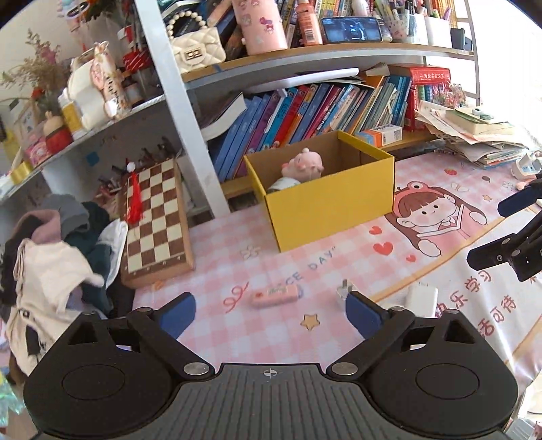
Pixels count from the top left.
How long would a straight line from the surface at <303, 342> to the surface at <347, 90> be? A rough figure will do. roughly 605 millimetres
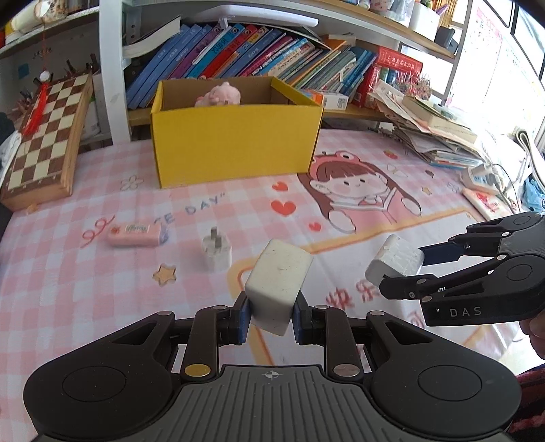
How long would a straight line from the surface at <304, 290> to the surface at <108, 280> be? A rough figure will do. roughly 212 millimetres
